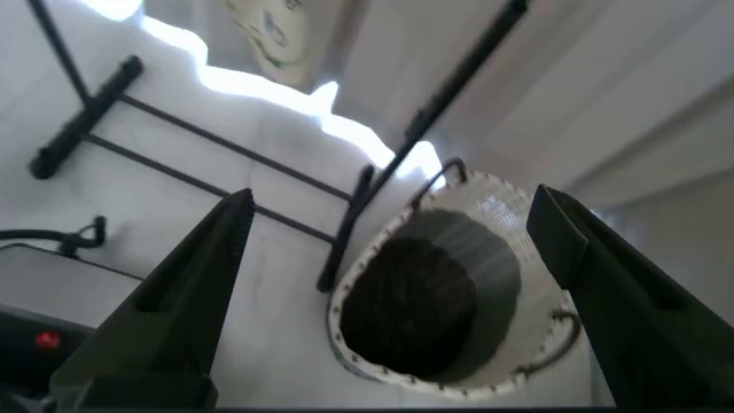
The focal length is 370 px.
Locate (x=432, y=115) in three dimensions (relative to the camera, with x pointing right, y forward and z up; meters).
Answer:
(0.115, 0.591, 0.138)

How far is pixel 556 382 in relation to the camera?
3.537ft

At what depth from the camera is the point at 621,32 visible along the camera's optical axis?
812mm

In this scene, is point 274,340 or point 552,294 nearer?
point 552,294

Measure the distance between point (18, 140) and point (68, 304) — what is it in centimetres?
50.4

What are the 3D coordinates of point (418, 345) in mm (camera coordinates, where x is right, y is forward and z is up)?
(148, 951, -371)

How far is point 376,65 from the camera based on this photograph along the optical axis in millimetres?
1073

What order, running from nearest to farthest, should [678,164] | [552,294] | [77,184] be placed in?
[552,294] → [77,184] → [678,164]

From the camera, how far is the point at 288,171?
40.60 inches

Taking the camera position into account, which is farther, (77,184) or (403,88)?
(403,88)

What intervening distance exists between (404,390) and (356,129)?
0.74 m

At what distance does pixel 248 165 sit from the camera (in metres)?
1.00

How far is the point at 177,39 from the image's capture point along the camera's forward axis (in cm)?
105.3

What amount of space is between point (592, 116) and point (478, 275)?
54.2cm

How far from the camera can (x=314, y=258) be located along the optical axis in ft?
3.20

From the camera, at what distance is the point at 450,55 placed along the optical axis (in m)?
0.99

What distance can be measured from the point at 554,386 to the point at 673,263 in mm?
510

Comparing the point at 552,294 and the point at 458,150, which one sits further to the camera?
the point at 458,150

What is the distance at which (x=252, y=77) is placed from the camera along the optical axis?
3.598 ft

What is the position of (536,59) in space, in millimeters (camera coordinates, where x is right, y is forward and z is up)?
(439, 921, 356)

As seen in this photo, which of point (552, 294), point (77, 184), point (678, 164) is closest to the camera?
point (552, 294)

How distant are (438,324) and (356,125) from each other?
626 mm

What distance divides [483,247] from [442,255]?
0.11 metres
